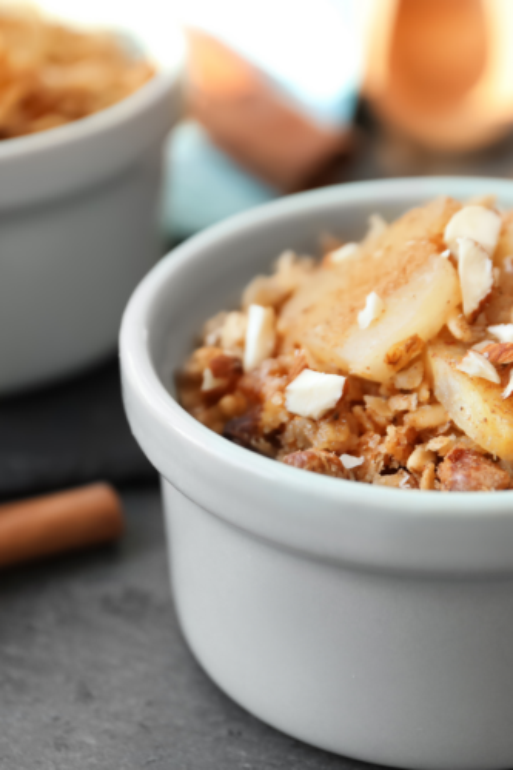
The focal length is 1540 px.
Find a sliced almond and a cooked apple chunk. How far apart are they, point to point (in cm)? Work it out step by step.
Sliced almond: at (473, 274), depth ≈ 23.7 cm
Cooked apple chunk: at (398, 322), depth ≈ 23.5 cm
Gap in the image plane ≈ 1.4 cm
Depth gap = 23.7 - 23.5 = 0.2 cm
Total distance = √(gap in the image plane² + depth gap²) = √(1.4² + 0.2²) = 1.4 cm
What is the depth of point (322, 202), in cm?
28.7
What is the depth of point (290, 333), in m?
0.255
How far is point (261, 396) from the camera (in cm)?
24.6
